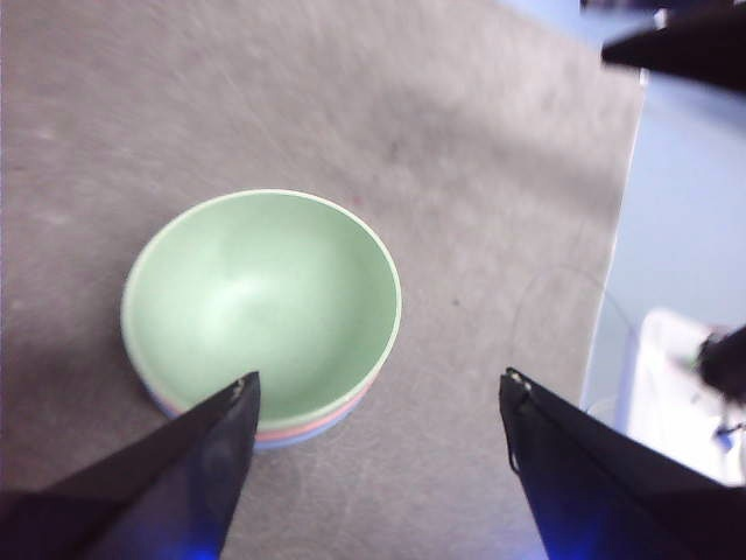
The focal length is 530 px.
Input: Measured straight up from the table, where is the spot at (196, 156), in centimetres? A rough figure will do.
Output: 0cm
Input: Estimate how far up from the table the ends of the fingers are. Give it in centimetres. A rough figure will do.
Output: 26cm
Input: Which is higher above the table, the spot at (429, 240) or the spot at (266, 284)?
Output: the spot at (266, 284)
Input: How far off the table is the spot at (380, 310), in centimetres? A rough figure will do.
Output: 10cm
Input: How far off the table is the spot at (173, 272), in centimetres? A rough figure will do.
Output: 8cm
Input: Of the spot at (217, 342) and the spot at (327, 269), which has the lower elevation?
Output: the spot at (217, 342)
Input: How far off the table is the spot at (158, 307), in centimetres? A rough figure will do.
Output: 8cm
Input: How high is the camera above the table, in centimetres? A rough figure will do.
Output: 38cm
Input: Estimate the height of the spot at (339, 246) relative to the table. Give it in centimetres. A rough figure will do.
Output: 9cm
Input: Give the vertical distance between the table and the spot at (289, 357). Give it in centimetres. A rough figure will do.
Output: 2cm
